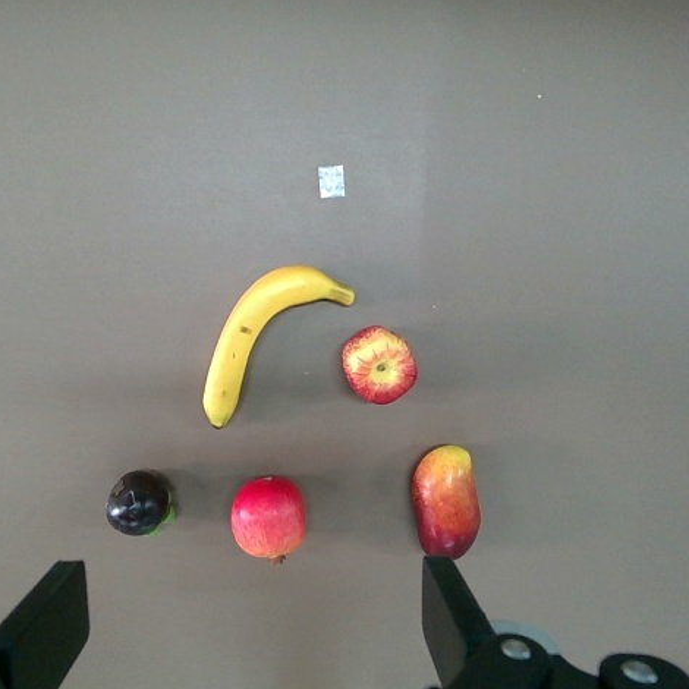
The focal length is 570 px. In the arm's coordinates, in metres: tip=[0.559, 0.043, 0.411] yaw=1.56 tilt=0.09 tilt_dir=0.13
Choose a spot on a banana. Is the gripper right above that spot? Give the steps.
Banana: at (236, 340)
Where the gripper would land: (279, 344)
Gap right in the picture ≈ -0.039 m
Gap up in the picture ≈ 0.010 m
Picture right, in the arm's axes = (cos(yaw), sin(yaw)) = (cos(1.56), sin(1.56)) = (0.011, 1.000)
Picture up, in the arm's axes = (-sin(yaw), cos(yaw)) = (-1.000, 0.011)
Move = gap right × picture right + gap up × picture up = -0.039 × (0.011, 1.000) + 0.010 × (-1.000, 0.011) = (-0.010, -0.039) m
Target = tip + move = (0.559, 0.043) + (-0.010, -0.039) = (0.549, 0.004) m
Distance to move = √((-0.010)² + (-0.039)²) = 0.040 m
Lined up (within 0.02 m)? 0.040 ≥ 0.02, so no
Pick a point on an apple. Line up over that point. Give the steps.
Apple: at (380, 365)
Where the gripper would land: (279, 344)
Gap right in the picture ≈ 0.094 m
Gap up in the picture ≈ -0.013 m
Picture right, in the arm's axes = (cos(yaw), sin(yaw)) = (cos(1.56), sin(1.56)) = (0.011, 1.000)
Picture up, in the arm's axes = (-sin(yaw), cos(yaw)) = (-1.000, 0.011)
Move = gap right × picture right + gap up × picture up = 0.094 × (0.011, 1.000) + (-0.013) × (-1.000, 0.011) = (0.014, 0.094) m
Target = tip + move = (0.559, 0.043) + (0.014, 0.094) = (0.573, 0.137) m
Distance to move = √(0.014² + 0.094²) = 0.095 m
Already lined up (within 0.02 m)? 0.095 ≥ 0.02, so no
